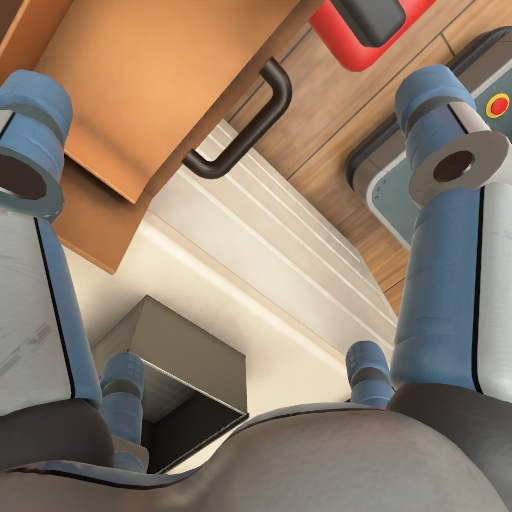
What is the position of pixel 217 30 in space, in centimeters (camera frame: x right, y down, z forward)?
(-2.0, -11.5, 17.5)

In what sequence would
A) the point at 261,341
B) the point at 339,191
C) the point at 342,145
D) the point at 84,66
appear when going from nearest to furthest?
the point at 84,66
the point at 261,341
the point at 342,145
the point at 339,191

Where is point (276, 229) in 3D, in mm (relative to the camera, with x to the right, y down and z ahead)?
(33, -42, 547)

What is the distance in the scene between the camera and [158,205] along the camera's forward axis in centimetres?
32.2

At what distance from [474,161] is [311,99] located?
95.4cm

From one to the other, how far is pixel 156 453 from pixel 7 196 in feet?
1.100

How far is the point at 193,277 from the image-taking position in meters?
0.270

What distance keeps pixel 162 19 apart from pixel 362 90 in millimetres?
886

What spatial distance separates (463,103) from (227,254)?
0.946 ft

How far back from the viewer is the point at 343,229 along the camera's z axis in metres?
1.151

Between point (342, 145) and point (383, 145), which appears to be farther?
point (342, 145)

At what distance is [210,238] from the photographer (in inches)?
14.12

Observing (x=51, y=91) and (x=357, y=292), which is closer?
(x=51, y=91)

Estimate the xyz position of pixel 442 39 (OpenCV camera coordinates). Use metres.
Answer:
(0.473, -0.549, 0.871)

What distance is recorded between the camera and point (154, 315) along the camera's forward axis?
10.50 inches

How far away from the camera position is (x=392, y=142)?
82.4 centimetres

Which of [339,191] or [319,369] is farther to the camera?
[339,191]

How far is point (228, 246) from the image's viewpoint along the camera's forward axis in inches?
14.92

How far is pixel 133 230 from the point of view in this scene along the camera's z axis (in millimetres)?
189

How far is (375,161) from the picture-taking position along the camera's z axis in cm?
83.0

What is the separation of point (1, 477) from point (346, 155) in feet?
3.518

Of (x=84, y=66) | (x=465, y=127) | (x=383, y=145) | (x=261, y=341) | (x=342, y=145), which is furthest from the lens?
(x=342, y=145)

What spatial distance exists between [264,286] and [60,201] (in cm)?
31.1
